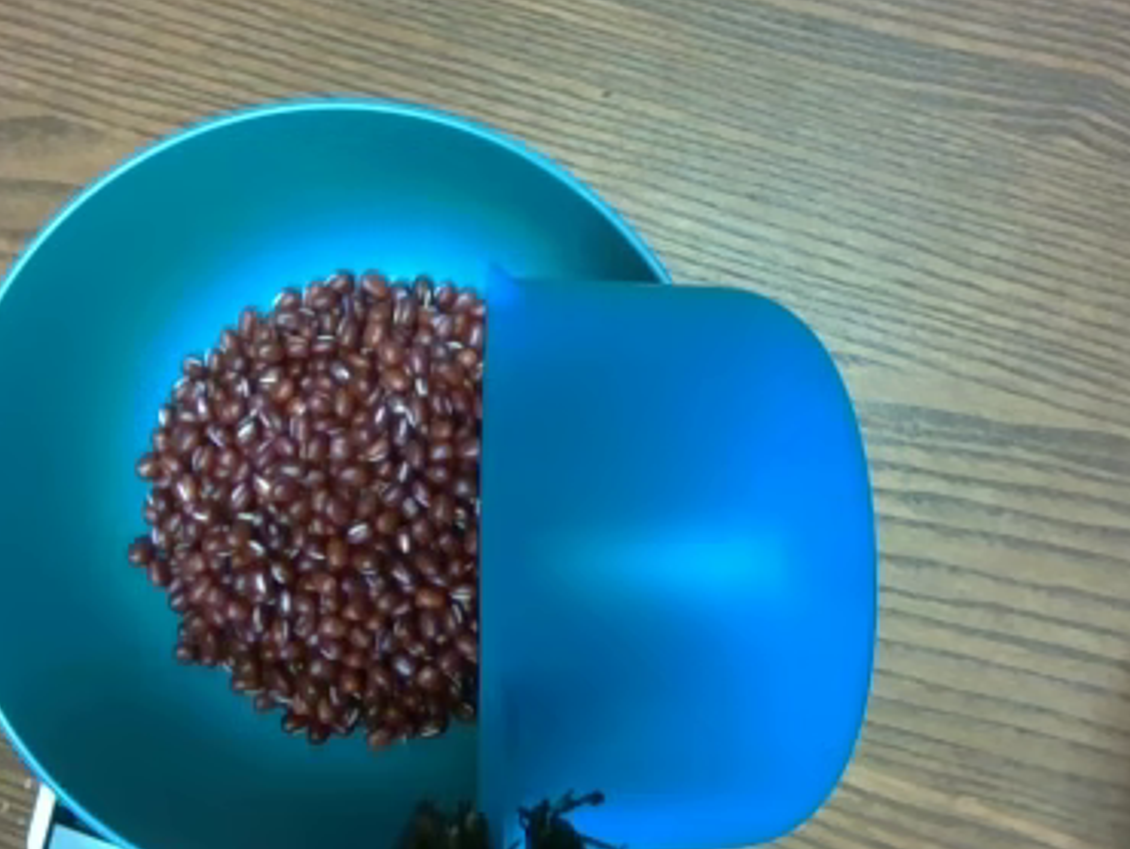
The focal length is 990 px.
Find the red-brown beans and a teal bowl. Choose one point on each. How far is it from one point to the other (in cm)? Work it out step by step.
Red-brown beans: at (313, 508), depth ≈ 24.7 cm
Teal bowl: at (53, 444), depth ≈ 23.3 cm
Difference in the image plane ≈ 6.1 cm
Depth difference = 24.7 - 23.3 = 1.4 cm
Total distance = sqrt(difference in the image plane^2 + depth difference^2) = sqrt(6.1^2 + 1.4^2) = 6.3 cm
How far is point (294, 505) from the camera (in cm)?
24.7
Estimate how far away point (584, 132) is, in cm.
30.1
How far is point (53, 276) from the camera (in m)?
0.21
